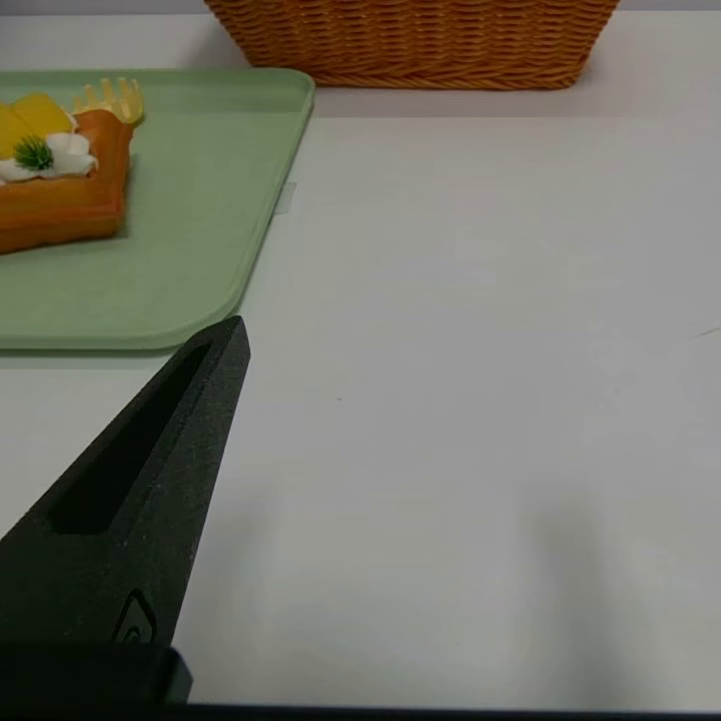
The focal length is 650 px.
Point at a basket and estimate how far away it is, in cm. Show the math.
Location: (373, 43)
Endpoints: (237, 45), (593, 45)
Size in the image = 593 − 237 = 356 px
Actual size ≈ 22.9 cm
Distance = focal length × actual size / size in the image = 650 × 22.9 / 356 = 41.8 cm
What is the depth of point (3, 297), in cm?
28.4
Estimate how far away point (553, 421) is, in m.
0.232
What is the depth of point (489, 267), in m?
0.296
